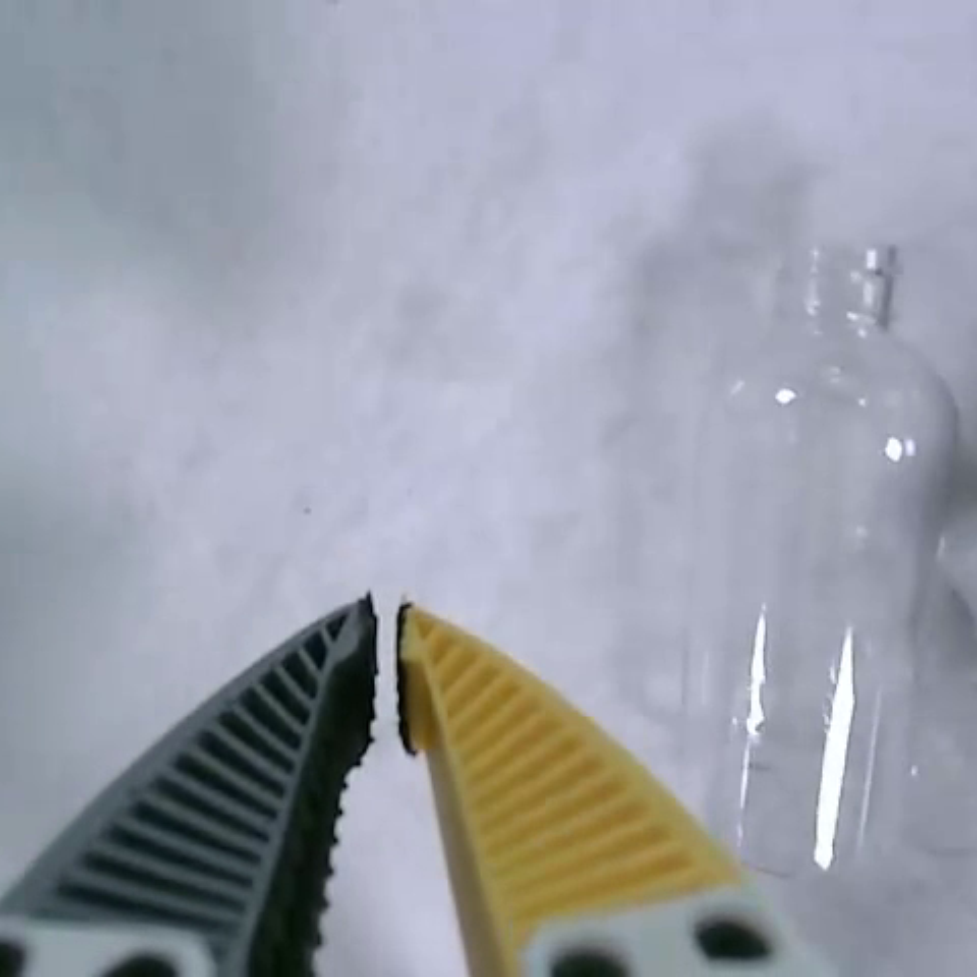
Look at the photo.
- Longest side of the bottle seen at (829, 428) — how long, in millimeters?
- 136 millimeters
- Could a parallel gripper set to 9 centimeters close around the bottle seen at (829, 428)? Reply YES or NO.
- YES
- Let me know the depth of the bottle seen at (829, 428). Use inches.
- 7.0 inches
